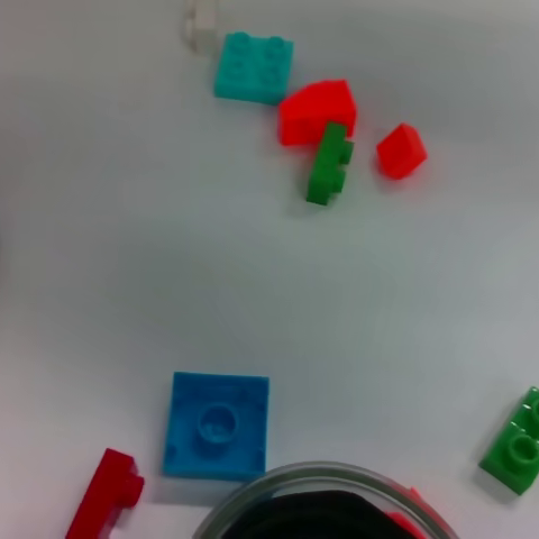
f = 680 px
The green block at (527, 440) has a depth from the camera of 219 mm.
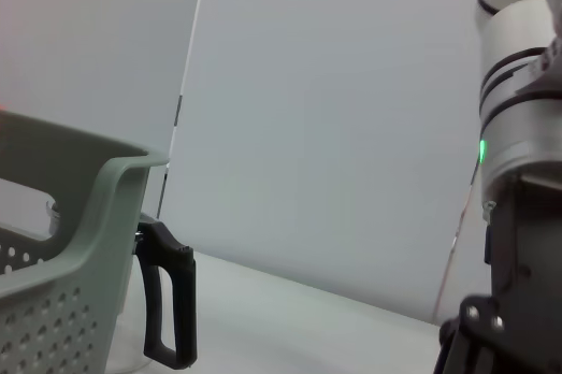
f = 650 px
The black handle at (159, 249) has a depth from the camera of 471 mm.
